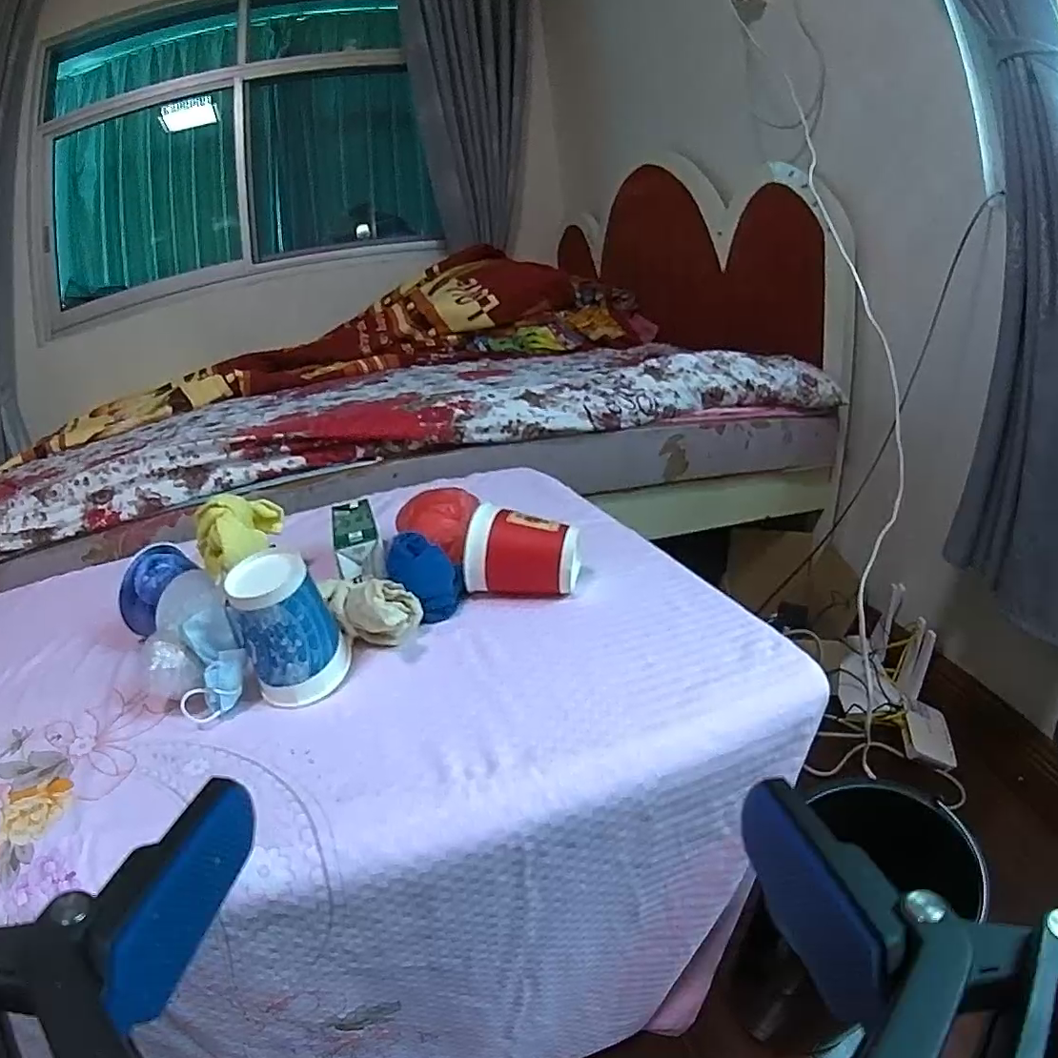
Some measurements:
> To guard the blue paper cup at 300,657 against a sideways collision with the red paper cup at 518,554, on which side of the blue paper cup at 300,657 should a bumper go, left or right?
Right.
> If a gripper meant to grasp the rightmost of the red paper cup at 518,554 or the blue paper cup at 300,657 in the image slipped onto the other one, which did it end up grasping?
The blue paper cup.
